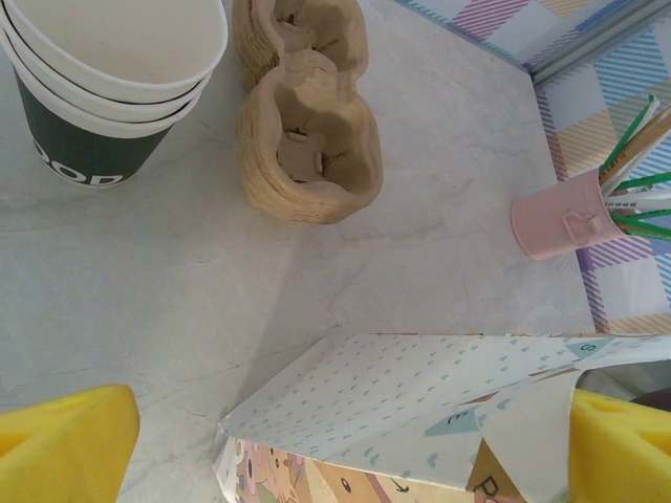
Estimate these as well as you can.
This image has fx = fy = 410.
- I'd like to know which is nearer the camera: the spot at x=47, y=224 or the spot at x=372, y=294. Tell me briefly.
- Looks like the spot at x=47, y=224.
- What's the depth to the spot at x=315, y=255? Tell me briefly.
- About 364 millimetres.
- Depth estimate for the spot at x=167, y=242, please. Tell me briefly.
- 294 millimetres.
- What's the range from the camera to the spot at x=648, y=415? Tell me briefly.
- Depth: 74 millimetres.
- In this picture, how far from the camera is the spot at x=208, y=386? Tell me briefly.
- 284 millimetres from the camera.
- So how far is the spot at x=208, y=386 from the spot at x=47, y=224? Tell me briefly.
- Looks like 146 millimetres.
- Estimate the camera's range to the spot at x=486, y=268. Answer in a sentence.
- Its depth is about 505 millimetres.
